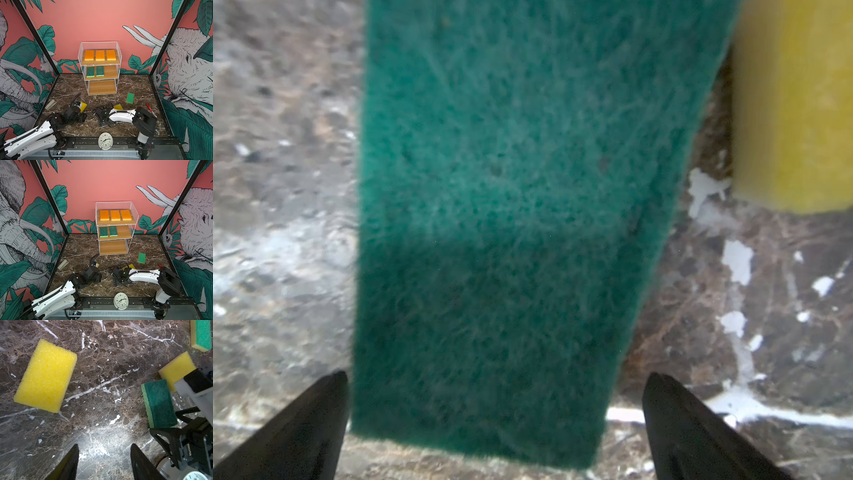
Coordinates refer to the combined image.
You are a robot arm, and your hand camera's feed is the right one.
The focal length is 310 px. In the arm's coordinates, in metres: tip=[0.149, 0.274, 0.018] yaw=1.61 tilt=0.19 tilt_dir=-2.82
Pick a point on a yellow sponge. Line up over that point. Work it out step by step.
Yellow sponge: at (834, 77)
Going straight down, the gripper lands at: (490, 392)
Offset right in the image ~ 0.065 m
Offset up in the image ~ 0.083 m
Image right, in the arm's axes = (cos(yaw), sin(yaw)) = (cos(1.61), sin(1.61)) = (-0.039, 0.999)
Image up, in the arm's axes = (-sin(yaw), cos(yaw)) = (-0.999, -0.039)
Move = offset right * image right + offset up * image up = 0.065 * (-0.039, 0.999) + 0.083 * (-0.999, -0.039) = (-0.085, 0.062) m
Goal = tip + move = (0.149, 0.274) + (-0.085, 0.062) = (0.064, 0.336) m
Length of the move = sqrt((-0.085)**2 + 0.062**2) = 0.105 m
Lined up before the move (within 0.02 m)? 0.105 >= 0.02, so no
